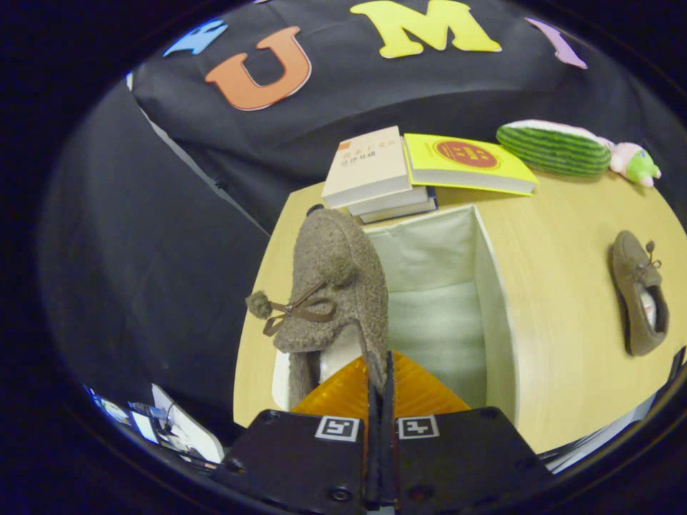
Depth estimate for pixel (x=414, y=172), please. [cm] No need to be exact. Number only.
36
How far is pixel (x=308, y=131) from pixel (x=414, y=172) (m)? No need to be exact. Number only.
0.43
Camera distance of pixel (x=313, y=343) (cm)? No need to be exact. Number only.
13
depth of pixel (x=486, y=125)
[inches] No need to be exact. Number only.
19
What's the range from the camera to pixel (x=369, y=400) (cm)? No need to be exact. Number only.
9
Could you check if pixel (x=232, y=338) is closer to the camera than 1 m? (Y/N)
Y
